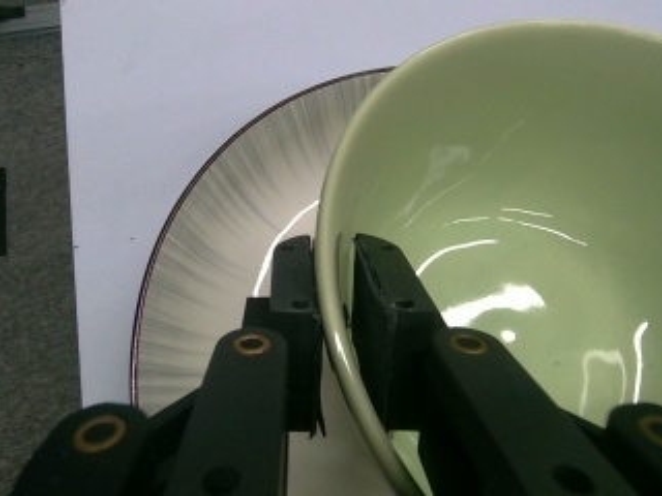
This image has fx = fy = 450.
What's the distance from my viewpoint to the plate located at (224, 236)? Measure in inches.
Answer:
5.2 in from the camera.
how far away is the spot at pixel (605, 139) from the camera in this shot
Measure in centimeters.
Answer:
It's roughly 11.0 cm from the lens.
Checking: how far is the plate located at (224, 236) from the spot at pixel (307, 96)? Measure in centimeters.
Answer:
approx 5.2 cm
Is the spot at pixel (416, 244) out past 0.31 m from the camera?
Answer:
No.
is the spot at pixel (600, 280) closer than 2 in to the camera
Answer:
No.
